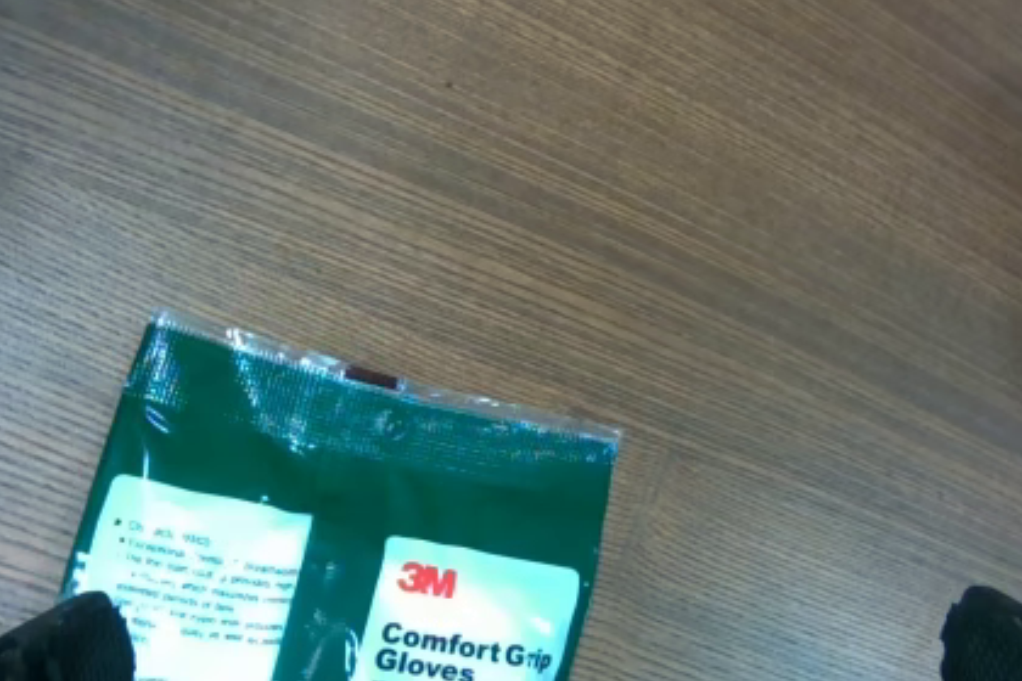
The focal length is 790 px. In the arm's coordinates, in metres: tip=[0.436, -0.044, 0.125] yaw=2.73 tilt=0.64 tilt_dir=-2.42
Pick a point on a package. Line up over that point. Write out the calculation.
Package: pixel (337, 541)
Where the gripper would land: (397, 531)
Offset right in the image ≈ -0.016 m
Offset up in the image ≈ -0.001 m
Image right, in the arm's axes = (cos(yaw), sin(yaw)) = (cos(2.73), sin(2.73)) = (-0.916, 0.400)
Image up, in the arm's axes = (-sin(yaw), cos(yaw)) = (-0.400, -0.916)
Move = offset right × image right + offset up × image up = -0.016 × (-0.916, 0.400) + (-0.001) × (-0.400, -0.916) = (0.015, -0.005) m
Target = tip + move = (0.436, -0.044) + (0.015, -0.005) = (0.451, -0.049) m
Distance to move = √(0.015² + (-0.005)²) = 0.016 m
Lined up already (within 0.02 m)? 0.016 < 0.02, so yes
